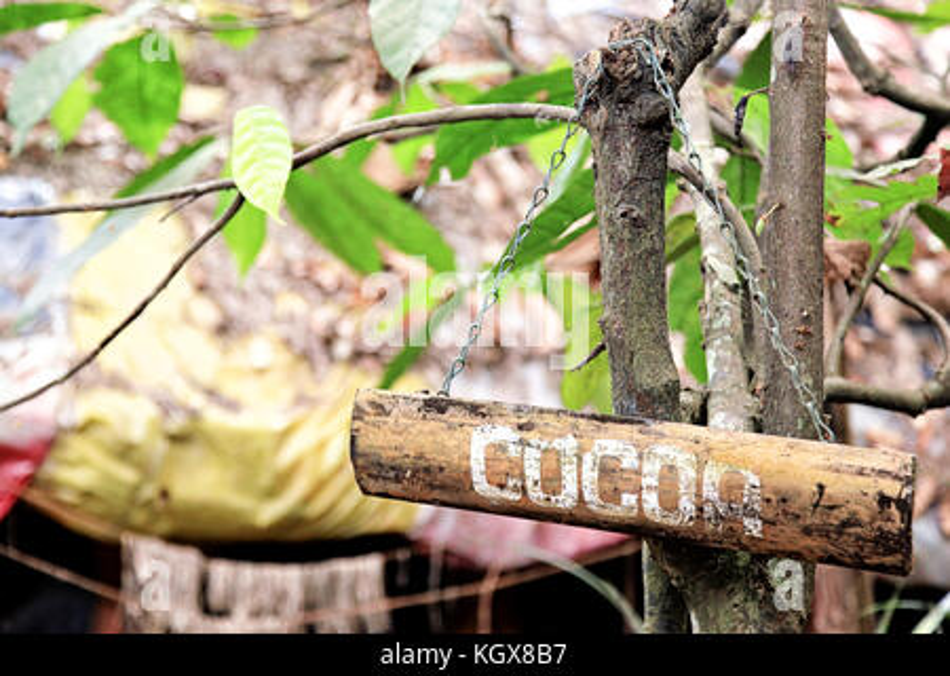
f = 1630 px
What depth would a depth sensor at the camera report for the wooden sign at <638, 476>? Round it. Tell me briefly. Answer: 1.1 m, roughly.
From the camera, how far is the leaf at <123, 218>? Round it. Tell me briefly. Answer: 1.2 m, roughly.
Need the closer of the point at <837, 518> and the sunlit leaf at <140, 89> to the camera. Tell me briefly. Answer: the point at <837, 518>
